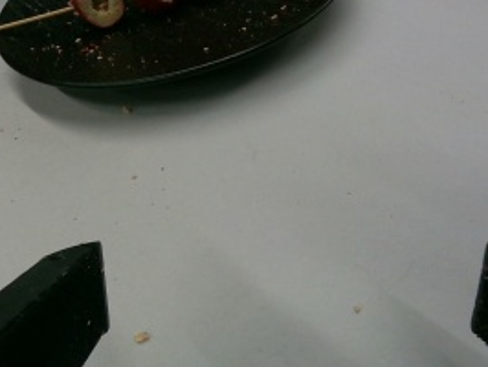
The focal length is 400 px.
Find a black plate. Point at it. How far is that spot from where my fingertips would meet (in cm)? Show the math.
Where the fingertips would meet: pixel (283, 250), depth ≈ 11.2 cm
Black plate: pixel (155, 50), depth ≈ 20.8 cm
Forward = object depth - fingertip depth = 20.8 - 11.2 = 9.6 cm
Right of the fingertips ≈ -6.0 cm
Down from the fingertips ≈ -9.8 cm
Straight-line distance = √(forward² + right² + down²) = √(9.6² + (-6.0)² + (-9.8)²) = 15.0 cm
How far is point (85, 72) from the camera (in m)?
0.189
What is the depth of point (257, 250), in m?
0.140
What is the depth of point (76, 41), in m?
0.222
